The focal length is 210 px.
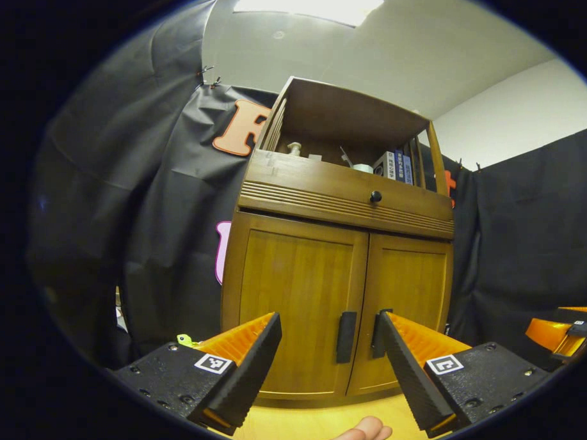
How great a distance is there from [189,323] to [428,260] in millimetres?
829

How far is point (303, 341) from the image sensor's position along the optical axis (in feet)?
1.05

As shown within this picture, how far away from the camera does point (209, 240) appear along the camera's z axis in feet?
2.34

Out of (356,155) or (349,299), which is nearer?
(349,299)

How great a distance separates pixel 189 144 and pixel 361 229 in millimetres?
695

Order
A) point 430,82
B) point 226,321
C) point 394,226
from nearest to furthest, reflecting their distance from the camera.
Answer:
point 226,321
point 394,226
point 430,82

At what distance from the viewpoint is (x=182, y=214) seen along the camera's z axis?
0.64 m

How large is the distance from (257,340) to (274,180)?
32.9cm

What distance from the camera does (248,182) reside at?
37.6cm

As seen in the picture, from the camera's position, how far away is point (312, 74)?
1.54 meters

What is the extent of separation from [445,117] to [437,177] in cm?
198.0

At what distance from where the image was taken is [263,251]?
0.35 meters

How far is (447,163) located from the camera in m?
0.96

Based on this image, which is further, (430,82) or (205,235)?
(430,82)

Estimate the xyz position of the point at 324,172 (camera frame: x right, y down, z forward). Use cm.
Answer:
(6.1, -11.3, 41.0)

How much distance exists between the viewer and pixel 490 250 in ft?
2.42

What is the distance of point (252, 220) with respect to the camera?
36.2 centimetres

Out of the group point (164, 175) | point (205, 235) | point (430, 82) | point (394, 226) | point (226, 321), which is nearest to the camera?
point (226, 321)

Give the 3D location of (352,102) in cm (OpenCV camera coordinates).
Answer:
(18.5, -47.6, 58.8)

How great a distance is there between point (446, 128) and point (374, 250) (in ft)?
6.86

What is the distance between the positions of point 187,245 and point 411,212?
70.4 cm

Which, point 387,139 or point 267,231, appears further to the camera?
point 387,139

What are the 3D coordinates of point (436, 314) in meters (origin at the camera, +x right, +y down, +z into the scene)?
(0.335, 0.267, 0.356)
